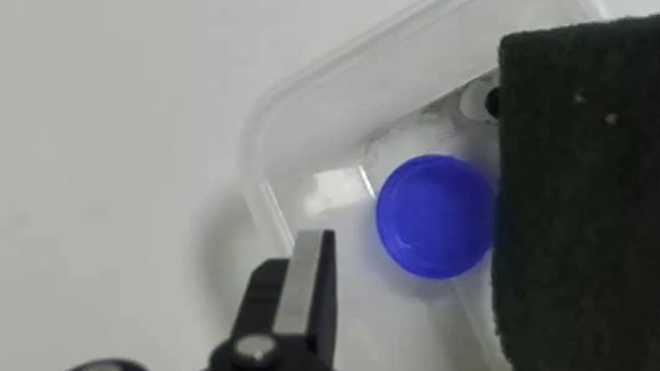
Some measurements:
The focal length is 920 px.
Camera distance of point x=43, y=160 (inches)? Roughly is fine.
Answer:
16 inches
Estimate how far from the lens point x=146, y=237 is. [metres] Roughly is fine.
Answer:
0.37 metres
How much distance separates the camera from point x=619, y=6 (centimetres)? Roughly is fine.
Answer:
28 centimetres
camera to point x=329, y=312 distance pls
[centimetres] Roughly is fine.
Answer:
13 centimetres
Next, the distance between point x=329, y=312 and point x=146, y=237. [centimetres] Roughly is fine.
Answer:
25 centimetres
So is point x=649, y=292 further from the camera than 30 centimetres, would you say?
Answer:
no
